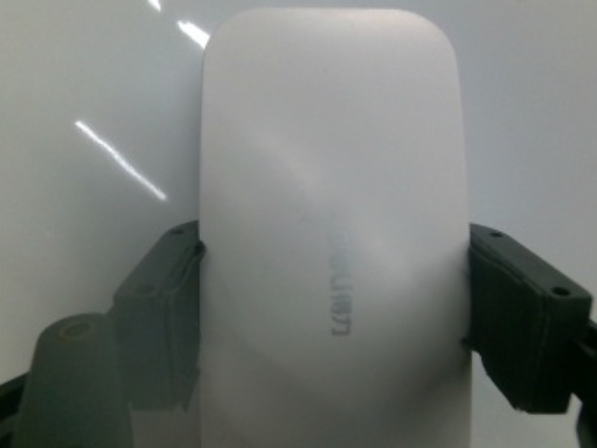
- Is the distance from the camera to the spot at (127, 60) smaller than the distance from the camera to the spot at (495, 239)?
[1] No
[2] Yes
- 1
